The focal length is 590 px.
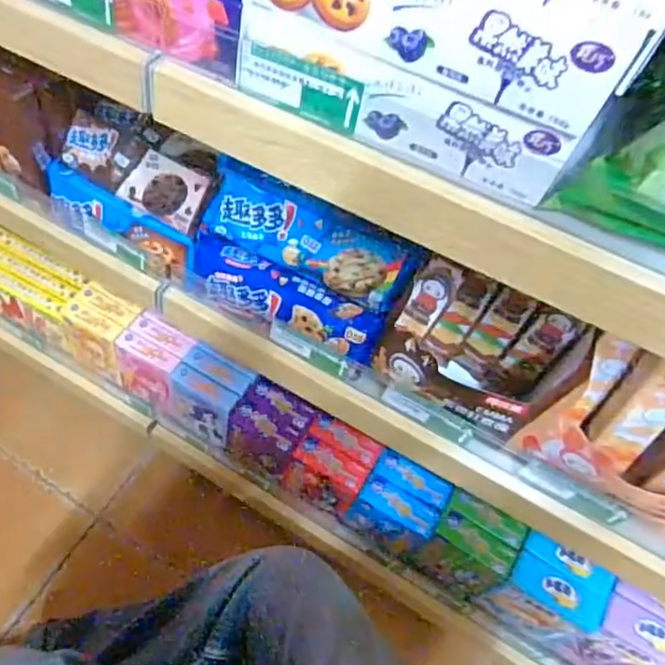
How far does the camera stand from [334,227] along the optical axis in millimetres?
594

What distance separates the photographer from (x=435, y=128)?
0.42 m

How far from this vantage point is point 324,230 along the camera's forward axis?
1.962ft

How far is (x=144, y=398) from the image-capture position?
827 millimetres

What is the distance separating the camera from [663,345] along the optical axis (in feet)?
1.45

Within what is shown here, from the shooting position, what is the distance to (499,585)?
723 mm

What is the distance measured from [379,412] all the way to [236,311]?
7.56 inches

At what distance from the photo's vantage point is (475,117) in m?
0.40

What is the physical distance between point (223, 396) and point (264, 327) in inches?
5.61

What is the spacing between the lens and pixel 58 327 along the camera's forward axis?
81.7cm

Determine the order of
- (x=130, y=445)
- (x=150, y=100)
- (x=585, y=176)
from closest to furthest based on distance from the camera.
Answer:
1. (x=585, y=176)
2. (x=150, y=100)
3. (x=130, y=445)

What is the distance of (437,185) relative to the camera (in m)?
0.44

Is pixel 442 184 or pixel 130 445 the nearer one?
pixel 442 184

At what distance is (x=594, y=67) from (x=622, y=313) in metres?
0.17

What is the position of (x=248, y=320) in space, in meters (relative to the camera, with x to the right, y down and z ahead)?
(-0.098, -0.011, 0.656)

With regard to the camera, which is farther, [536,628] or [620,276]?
[536,628]

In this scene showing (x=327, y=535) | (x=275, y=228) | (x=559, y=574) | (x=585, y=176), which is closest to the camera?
(x=585, y=176)

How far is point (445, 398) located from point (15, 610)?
690mm

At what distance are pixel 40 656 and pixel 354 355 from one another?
39.8cm

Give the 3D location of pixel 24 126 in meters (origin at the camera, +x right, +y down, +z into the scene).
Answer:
(-0.345, -0.230, 0.626)

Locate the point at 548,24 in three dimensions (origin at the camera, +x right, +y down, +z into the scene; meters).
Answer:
(0.107, -0.159, 0.352)

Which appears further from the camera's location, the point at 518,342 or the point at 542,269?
the point at 518,342
